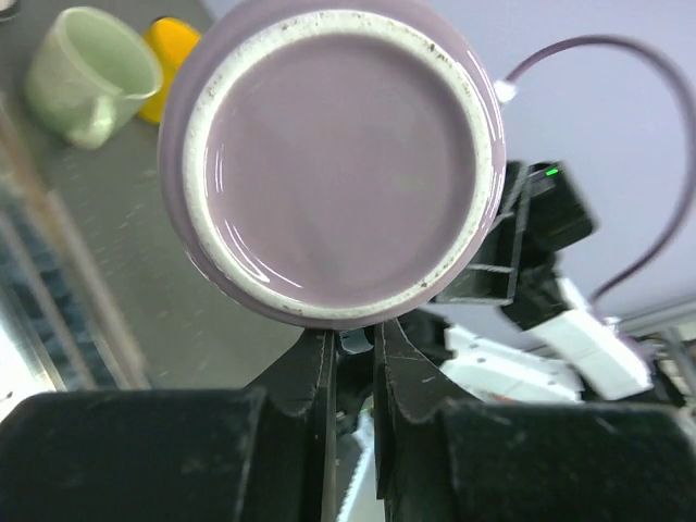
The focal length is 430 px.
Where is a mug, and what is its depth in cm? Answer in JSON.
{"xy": [107, 87], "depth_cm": 35.0}
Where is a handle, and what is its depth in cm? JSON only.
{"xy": [90, 133], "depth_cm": 34.4}
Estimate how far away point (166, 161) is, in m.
0.088
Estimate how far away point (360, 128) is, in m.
0.093
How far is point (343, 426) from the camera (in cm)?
52.8
